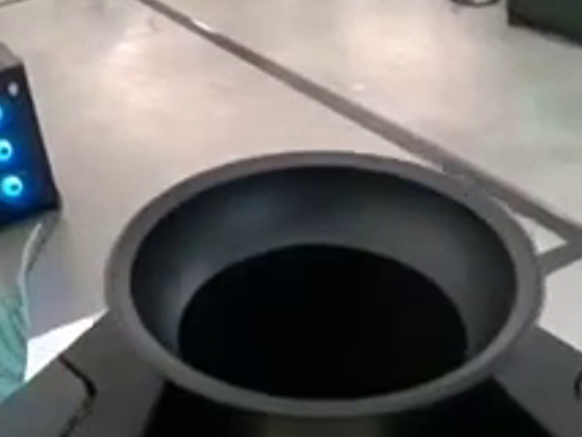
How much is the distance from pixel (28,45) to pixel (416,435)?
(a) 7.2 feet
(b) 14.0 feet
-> (b)
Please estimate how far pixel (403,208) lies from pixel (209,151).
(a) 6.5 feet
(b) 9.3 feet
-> (b)
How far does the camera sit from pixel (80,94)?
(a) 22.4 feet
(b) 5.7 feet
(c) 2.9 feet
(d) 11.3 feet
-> (d)
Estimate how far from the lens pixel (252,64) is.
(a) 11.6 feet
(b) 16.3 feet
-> (a)
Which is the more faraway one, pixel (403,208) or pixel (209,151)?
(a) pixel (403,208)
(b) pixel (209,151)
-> (b)
